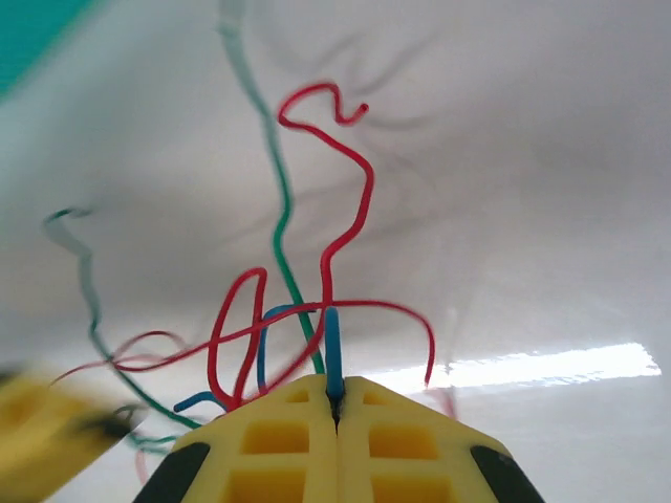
- front-most of the surface at (579, 126), the surface at (472, 199): the surface at (579, 126)
- measured depth of the surface at (513, 176): 14 cm
- true distance the surface at (101, 36) to the surface at (367, 272): 20 cm
- the surface at (293, 19) observed depth: 17 cm
- spatial distance the surface at (579, 126) to the surface at (293, 19): 12 cm
- depth at the surface at (389, 280): 17 cm
- Euclidean distance the surface at (472, 199) to the surface at (389, 280): 5 cm
